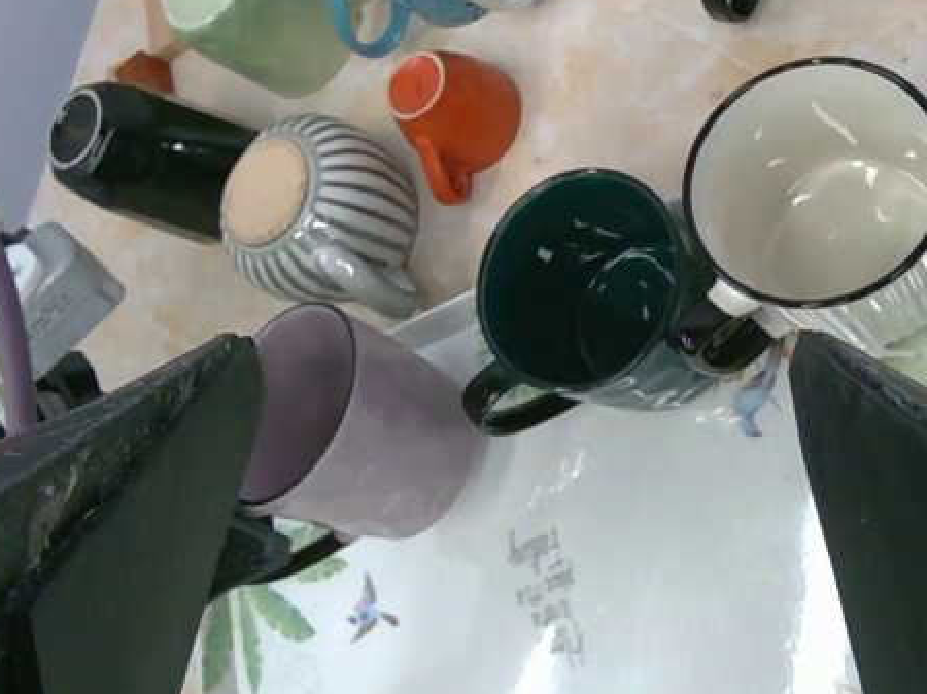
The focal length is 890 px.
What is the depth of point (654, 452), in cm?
39.9
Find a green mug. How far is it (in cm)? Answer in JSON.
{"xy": [604, 330], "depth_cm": 41.3}
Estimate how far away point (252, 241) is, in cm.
45.4
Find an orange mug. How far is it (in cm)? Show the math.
Pixel: (454, 93)
Opposite edges: (430, 52), (487, 167)
Size in pixels = √((487 - 430)² + (167 - 52)²) = 128 px
Actual size ≈ 6.8 cm
Depth = focal length · actual size / size in pixels = 890 · 6.8 / 128 = 47.3 cm
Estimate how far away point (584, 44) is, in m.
0.482
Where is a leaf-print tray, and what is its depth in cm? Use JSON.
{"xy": [610, 587], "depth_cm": 39.2}
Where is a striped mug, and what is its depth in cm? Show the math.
Pixel: (320, 211)
Opposite edges: (223, 194), (416, 226)
Size in pixels = √((416 - 223)² + (226 - 194)²) = 196 px
Actual size ≈ 10.2 cm
Depth = focal length · actual size / size in pixels = 890 · 10.2 / 196 = 46.3 cm
